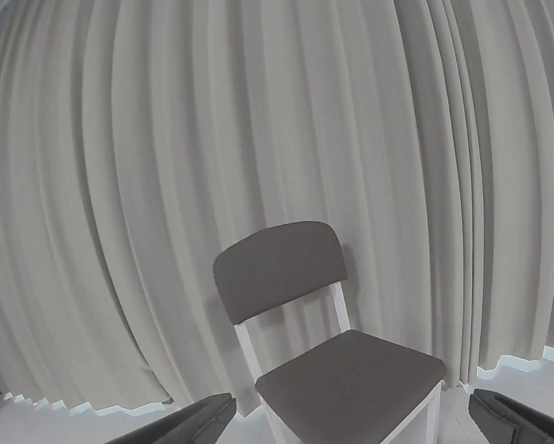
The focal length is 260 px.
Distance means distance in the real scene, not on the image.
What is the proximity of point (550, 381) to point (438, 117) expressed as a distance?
48.23 inches

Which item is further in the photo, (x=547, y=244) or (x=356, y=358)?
(x=547, y=244)

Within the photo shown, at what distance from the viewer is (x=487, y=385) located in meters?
0.701

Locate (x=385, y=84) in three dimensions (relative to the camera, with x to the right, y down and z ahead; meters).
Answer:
(0.337, -0.482, 0.777)

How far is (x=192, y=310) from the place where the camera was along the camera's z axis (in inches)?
38.43

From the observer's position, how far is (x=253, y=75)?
0.866 m

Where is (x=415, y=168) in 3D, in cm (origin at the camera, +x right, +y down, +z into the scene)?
(43.8, -19.1, 75.3)

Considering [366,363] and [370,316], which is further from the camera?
[370,316]

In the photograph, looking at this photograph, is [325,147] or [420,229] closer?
[420,229]

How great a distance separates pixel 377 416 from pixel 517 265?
0.913m

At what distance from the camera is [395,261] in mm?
826

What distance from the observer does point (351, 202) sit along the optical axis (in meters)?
0.825

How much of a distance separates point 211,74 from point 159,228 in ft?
1.887

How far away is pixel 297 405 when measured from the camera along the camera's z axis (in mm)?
465

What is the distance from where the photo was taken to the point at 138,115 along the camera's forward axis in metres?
0.949

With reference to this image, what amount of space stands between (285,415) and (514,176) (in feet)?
3.657

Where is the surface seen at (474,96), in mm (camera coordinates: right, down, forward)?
(702, -519, 745)

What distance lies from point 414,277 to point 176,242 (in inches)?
35.20

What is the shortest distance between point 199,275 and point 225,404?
35.08 inches

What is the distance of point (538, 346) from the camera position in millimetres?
662

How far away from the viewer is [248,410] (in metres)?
0.959
